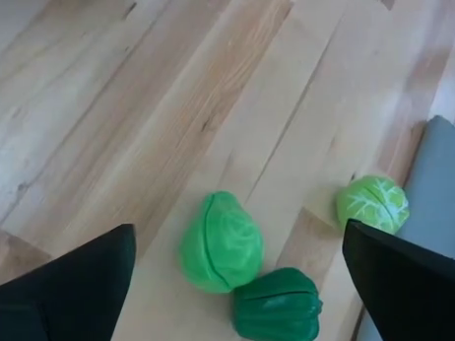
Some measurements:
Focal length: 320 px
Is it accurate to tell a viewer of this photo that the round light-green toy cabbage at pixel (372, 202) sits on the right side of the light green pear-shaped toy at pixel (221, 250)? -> yes
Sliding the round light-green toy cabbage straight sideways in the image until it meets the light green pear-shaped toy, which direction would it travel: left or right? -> left
